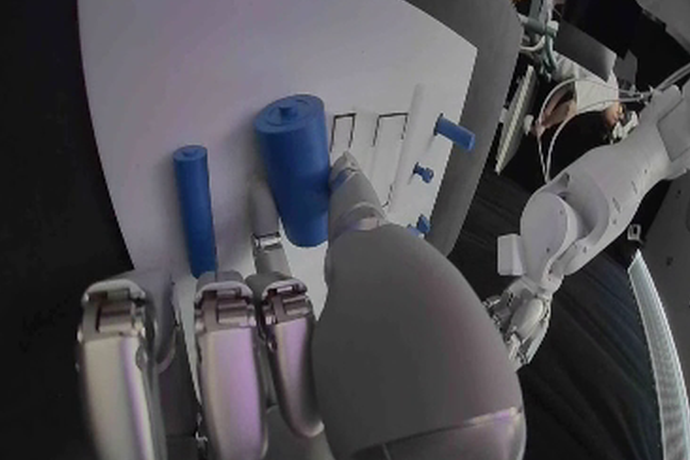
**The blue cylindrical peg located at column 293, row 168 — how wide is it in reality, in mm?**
Approximately 31 mm.

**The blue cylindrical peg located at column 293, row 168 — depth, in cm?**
Approximately 11.2 cm.

